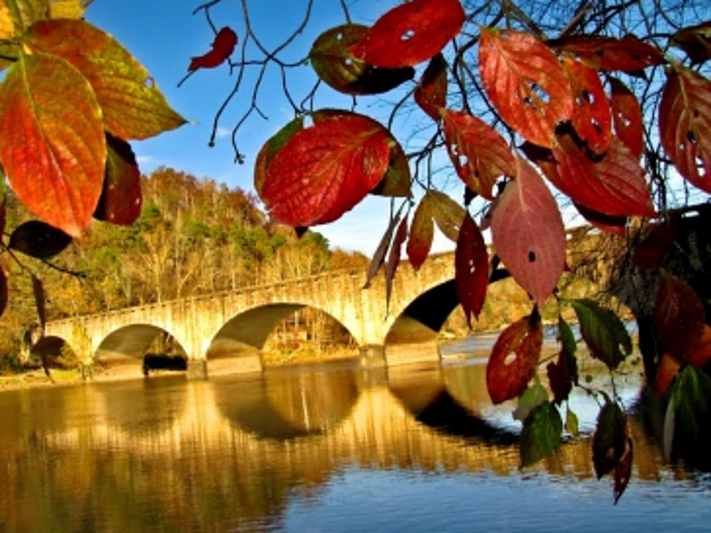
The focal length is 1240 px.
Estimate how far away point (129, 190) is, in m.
0.781
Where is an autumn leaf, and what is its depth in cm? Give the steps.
Position in the image: (51, 141)
Edge pixels: (34, 55), (71, 235)
Apparent size = √((71 - 34)² + (235 - 55)²) = 184 px
Actual size ≈ 9.1 cm
Distance = focal length · actual size / apparent size = 1240 · 9.1 / 184 = 61.3 cm
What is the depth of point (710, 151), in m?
0.795
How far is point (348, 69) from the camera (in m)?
0.926
